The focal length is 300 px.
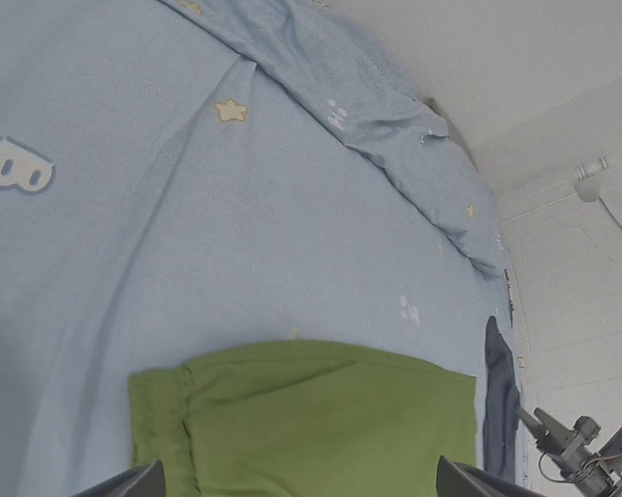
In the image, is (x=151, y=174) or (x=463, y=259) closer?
(x=151, y=174)

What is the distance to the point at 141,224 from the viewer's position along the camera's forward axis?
0.171 metres

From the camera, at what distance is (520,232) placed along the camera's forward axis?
1.044 m

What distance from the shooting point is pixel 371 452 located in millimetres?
187

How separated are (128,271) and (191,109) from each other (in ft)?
0.522

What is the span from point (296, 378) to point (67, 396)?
138mm

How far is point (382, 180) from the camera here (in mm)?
460

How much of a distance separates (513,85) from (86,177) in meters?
1.713

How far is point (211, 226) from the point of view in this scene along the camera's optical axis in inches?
8.18

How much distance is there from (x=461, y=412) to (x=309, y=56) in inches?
20.99

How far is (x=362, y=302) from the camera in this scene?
29.8 centimetres

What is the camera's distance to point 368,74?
473mm

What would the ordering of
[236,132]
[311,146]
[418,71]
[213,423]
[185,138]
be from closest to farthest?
1. [213,423]
2. [185,138]
3. [236,132]
4. [311,146]
5. [418,71]

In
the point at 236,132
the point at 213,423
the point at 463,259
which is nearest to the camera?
the point at 213,423

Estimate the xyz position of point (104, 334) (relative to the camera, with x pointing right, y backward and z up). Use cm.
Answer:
(-10.9, -13.0, -4.0)

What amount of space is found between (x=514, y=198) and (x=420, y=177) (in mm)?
921

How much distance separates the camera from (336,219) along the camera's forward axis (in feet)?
1.058

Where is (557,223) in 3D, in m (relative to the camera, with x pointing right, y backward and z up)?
(0.918, -0.940, 0.142)

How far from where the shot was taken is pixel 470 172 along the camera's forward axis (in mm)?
707

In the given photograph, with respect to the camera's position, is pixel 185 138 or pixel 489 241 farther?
pixel 489 241

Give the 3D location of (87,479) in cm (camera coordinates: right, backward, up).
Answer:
(-10.9, -9.0, -10.3)

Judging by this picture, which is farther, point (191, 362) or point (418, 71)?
point (418, 71)

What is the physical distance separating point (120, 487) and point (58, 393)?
86 millimetres
